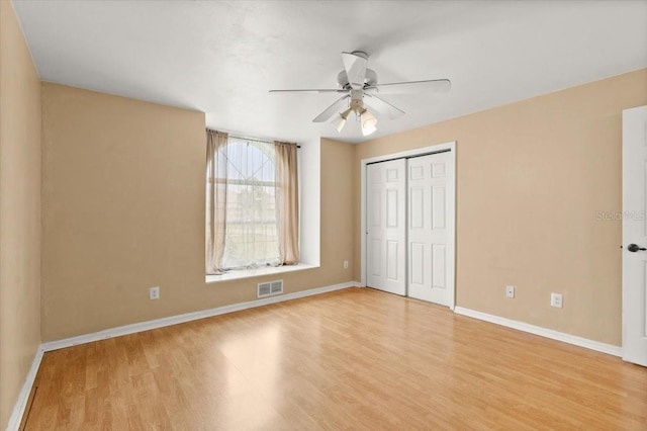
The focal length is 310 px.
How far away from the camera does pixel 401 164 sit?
4637mm

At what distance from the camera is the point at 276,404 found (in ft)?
6.56

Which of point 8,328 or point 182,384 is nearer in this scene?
point 8,328

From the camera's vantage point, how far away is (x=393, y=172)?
4.77 metres

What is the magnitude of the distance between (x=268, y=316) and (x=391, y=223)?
2.32 m

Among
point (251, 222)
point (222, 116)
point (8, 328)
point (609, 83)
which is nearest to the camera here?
point (8, 328)

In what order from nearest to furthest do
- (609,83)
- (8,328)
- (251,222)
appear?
(8,328)
(609,83)
(251,222)

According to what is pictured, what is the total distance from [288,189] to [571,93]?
3712mm

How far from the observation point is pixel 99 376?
7.64 ft

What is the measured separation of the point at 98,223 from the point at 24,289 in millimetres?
1008

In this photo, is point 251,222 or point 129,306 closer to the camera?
point 129,306

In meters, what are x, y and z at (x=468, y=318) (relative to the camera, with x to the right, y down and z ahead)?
(1.72, 1.21, 3.64)

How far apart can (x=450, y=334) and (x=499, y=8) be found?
2.78 m

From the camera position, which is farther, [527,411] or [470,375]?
[470,375]

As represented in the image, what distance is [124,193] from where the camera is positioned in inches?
125

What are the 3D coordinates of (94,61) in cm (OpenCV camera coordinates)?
(-182, -122, 245)

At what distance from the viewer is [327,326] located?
3375mm

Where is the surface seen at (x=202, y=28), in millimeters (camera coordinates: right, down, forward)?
(-795, -1228, 2027)

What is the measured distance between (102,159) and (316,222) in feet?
9.58

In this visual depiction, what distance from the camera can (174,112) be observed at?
3504 mm

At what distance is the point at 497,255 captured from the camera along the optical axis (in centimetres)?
349

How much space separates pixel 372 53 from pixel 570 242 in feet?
8.43

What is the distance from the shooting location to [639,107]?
2.51m
